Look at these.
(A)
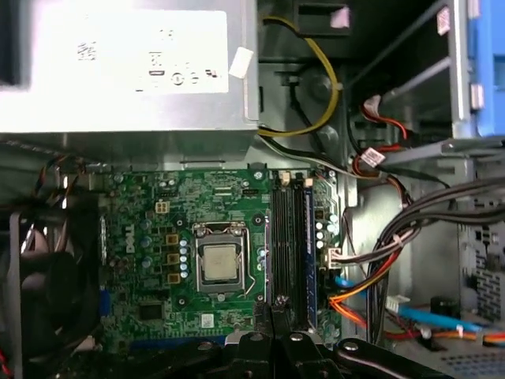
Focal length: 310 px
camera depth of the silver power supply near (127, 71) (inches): 6.2
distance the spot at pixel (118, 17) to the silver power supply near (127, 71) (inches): 1.1
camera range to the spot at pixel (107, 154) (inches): 9.4
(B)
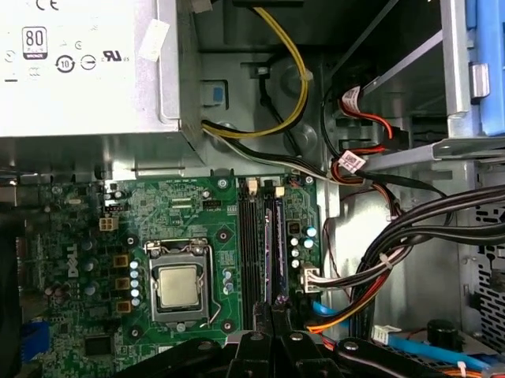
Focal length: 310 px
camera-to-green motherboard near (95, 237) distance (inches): 9.9
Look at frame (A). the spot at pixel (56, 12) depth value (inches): 6.1
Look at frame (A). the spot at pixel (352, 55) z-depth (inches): 11.8
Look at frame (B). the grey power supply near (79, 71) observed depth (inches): 4.5
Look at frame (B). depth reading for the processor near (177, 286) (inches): 9.9
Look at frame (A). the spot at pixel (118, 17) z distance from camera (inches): 6.2
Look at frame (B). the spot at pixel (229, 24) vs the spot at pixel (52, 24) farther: spot at pixel (229, 24)
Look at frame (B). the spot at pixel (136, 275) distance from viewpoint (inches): 9.7
